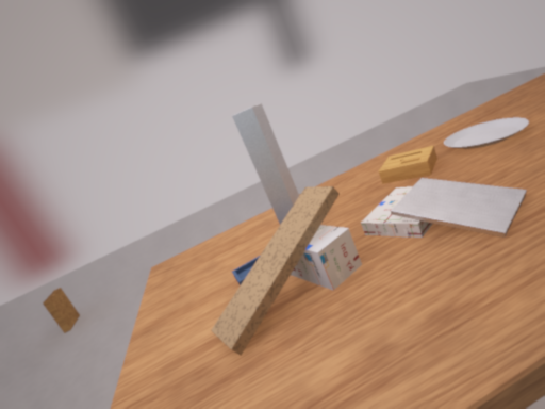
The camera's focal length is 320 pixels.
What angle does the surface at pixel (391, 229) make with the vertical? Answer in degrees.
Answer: 0
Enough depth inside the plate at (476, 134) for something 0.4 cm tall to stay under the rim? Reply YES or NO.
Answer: YES
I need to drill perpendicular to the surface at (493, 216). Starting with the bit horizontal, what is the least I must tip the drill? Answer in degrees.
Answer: 76
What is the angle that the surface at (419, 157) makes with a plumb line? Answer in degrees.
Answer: 89
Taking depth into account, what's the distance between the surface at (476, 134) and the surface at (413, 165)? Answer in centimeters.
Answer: 19.0
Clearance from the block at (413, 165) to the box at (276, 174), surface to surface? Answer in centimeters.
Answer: 15.5
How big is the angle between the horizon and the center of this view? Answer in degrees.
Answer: 16
